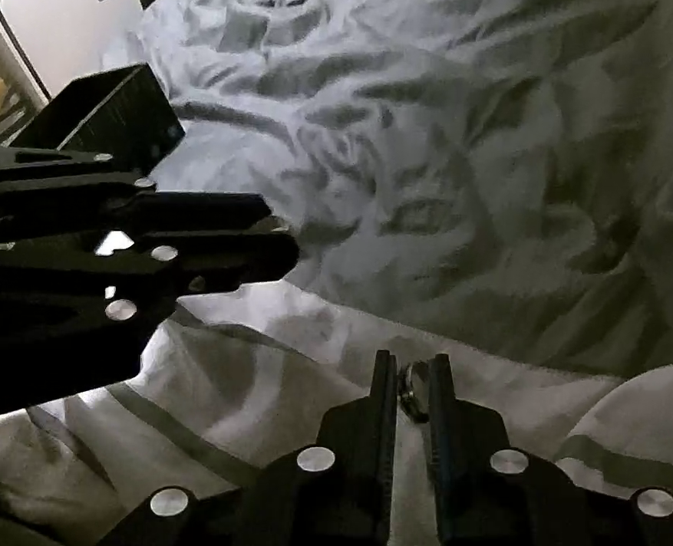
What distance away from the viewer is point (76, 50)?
170.8 cm

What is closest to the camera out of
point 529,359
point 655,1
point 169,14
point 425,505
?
point 425,505

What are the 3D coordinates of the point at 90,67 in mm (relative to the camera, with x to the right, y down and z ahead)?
(-1153, -895, 1794)

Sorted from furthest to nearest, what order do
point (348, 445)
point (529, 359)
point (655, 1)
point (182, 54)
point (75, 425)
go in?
point (182, 54), point (655, 1), point (75, 425), point (529, 359), point (348, 445)

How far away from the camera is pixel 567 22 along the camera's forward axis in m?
0.240

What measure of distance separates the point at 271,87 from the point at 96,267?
0.229m

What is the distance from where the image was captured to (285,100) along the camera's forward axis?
0.942 feet

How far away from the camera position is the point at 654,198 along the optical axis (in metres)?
0.157

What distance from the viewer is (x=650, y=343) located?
128 millimetres

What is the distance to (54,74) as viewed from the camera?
65.98 inches

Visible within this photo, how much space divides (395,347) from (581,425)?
7.2cm

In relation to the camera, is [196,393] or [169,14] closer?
[196,393]

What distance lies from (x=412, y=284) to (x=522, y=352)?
54mm

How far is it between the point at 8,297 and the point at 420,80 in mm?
208

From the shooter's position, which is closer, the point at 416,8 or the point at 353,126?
the point at 353,126

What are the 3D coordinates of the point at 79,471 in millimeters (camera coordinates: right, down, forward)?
(-114, 84, 170)

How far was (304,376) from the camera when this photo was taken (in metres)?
0.171

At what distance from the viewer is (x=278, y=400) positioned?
0.169 metres

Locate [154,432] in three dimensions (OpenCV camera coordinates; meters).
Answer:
(-0.076, 0.064, 0.176)

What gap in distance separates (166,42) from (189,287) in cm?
40.3

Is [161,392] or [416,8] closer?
[161,392]

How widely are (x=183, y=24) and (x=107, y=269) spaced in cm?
44.0

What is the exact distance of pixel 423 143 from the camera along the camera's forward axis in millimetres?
219
